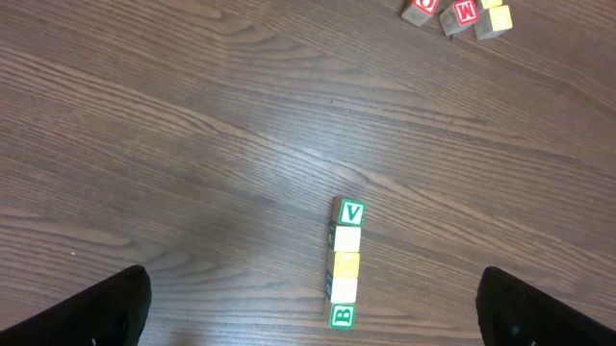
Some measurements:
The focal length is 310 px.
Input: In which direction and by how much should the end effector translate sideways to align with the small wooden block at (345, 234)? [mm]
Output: 42 millimetres right.
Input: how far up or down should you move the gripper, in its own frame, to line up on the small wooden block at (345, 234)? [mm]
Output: 153 millimetres down.
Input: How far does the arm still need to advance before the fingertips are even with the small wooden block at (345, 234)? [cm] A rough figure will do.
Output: 23 centimetres.
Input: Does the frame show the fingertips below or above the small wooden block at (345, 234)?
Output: Below.
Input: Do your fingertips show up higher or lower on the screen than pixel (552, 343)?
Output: Higher.
